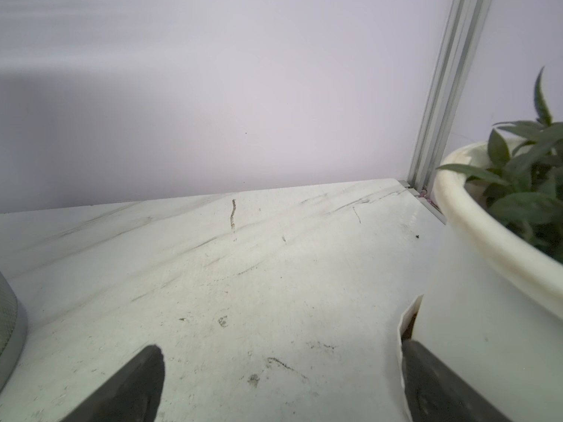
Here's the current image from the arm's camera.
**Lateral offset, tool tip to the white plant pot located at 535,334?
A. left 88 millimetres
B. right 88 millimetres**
B.

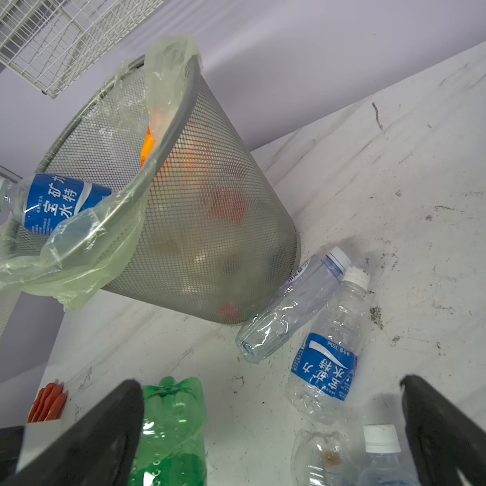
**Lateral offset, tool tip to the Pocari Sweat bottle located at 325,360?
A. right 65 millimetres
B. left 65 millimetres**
A.

